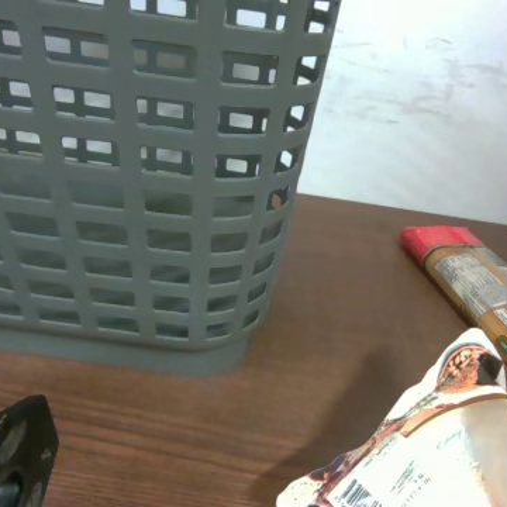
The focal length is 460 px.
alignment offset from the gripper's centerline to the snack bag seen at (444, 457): right 70 mm and down 108 mm
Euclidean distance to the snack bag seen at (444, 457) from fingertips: 155 mm
